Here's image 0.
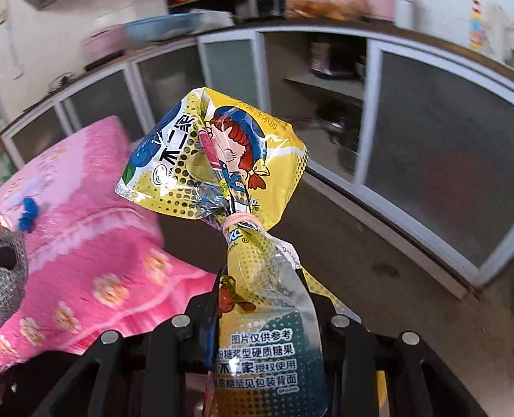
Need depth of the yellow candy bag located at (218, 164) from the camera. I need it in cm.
Roughly 11.7 centimetres.
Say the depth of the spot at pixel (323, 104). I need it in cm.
It's roughly 124.6 centimetres from the lens.
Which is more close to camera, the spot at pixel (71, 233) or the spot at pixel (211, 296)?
the spot at pixel (211, 296)
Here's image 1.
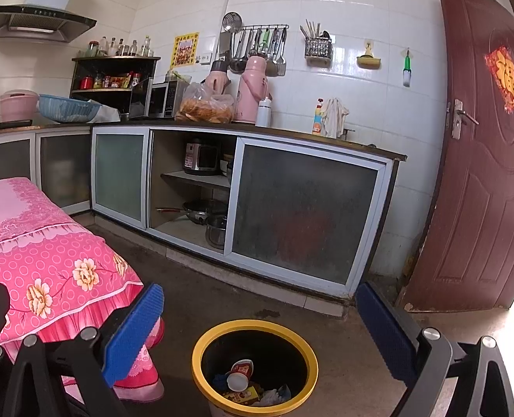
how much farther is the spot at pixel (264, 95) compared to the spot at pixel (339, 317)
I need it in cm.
20.5 centimetres, approximately.
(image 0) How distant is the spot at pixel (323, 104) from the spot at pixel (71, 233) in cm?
My estimate is 132.5 centimetres.
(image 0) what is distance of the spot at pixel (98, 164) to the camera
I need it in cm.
The spot at pixel (98, 164) sits about 45.0 centimetres away.
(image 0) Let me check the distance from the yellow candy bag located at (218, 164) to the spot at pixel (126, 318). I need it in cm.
Roughly 30.3 centimetres in a straight line.
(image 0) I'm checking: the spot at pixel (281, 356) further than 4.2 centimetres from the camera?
yes
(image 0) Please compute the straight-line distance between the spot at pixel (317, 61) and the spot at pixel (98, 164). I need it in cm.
Roughly 99.1 centimetres.
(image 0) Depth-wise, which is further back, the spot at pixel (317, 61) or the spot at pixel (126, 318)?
That's the spot at pixel (317, 61).
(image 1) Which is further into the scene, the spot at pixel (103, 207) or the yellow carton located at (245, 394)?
The spot at pixel (103, 207) is the more distant one.
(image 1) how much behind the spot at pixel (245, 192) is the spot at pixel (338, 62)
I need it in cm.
The gap is 20.4 centimetres.
